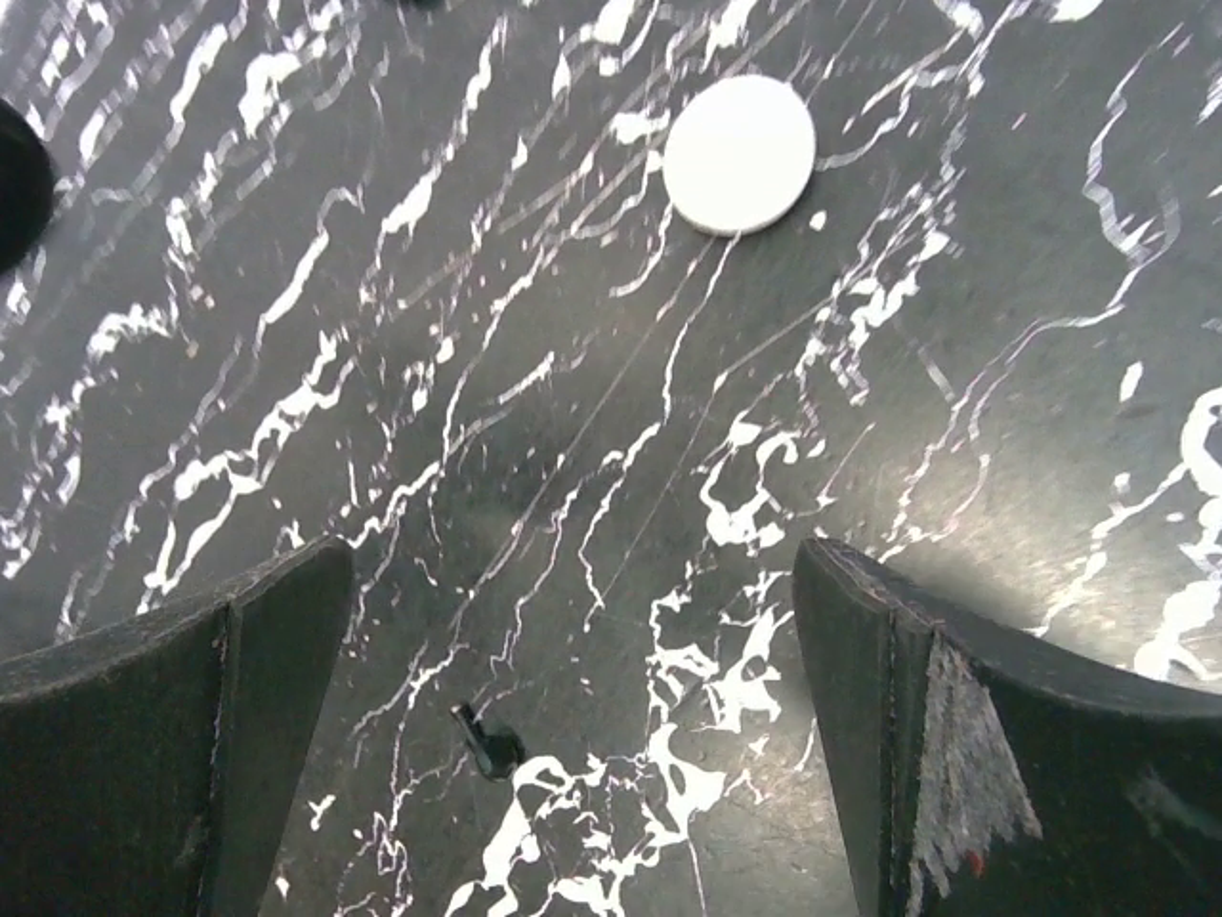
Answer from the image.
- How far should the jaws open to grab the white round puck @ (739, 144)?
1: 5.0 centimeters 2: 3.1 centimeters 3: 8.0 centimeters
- 1
